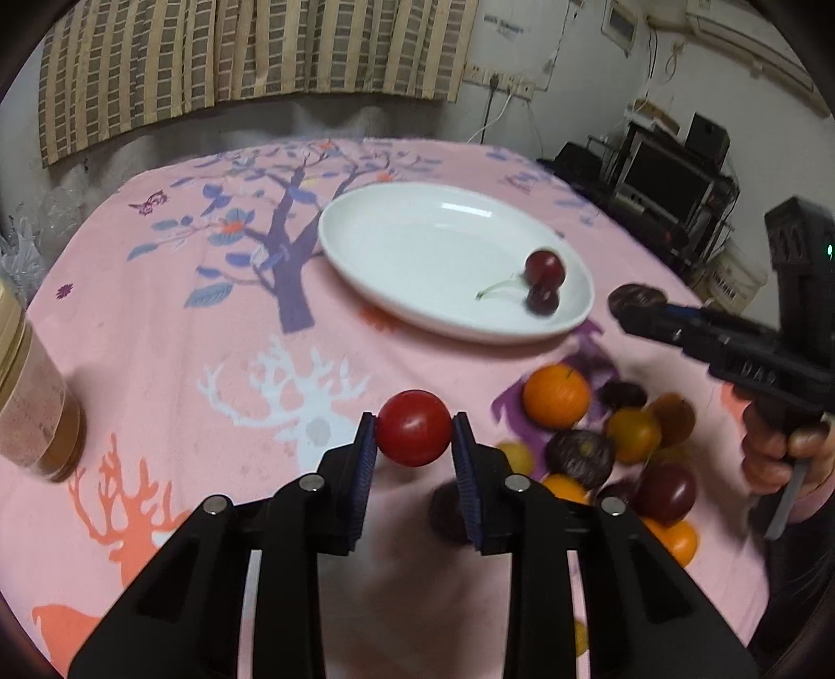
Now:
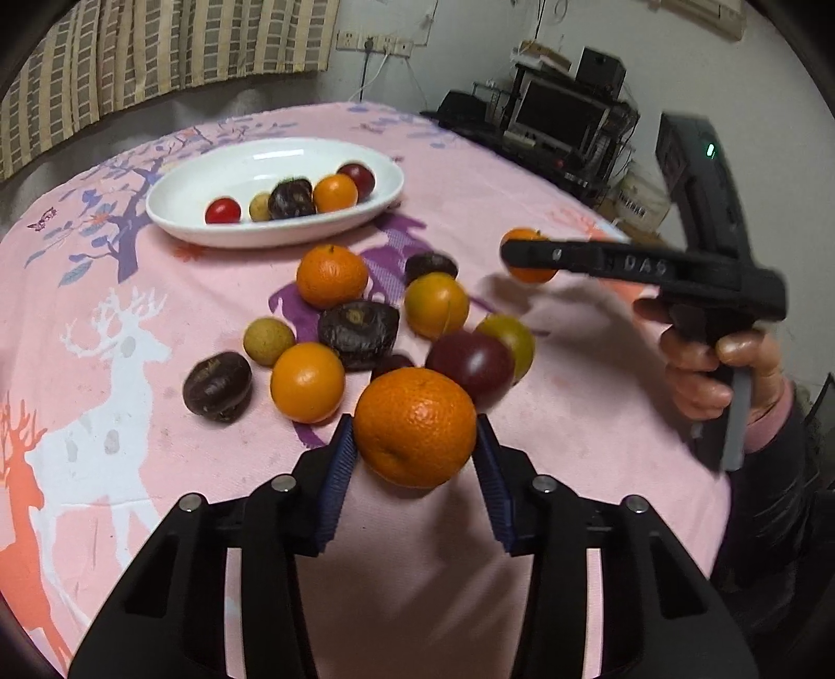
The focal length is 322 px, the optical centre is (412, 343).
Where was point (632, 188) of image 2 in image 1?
[726, 268]
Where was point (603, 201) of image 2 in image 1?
[700, 280]
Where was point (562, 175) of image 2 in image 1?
[668, 250]
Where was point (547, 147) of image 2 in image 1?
[651, 213]
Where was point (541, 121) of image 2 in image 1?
[648, 185]
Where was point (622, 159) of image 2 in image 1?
[721, 237]
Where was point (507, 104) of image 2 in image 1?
[616, 162]
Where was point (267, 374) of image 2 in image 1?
hidden
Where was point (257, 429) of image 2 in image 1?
hidden
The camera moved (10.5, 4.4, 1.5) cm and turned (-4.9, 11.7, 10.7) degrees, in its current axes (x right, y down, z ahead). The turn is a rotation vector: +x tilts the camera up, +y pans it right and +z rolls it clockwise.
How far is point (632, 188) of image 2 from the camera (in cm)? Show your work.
Same point in image 1: (726, 268)
Lens distortion: too large to triangulate
Depth ≈ 99.7 cm
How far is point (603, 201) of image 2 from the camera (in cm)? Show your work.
Same point in image 1: (700, 280)
Lens distortion: too large to triangulate
Depth ≈ 113.8 cm
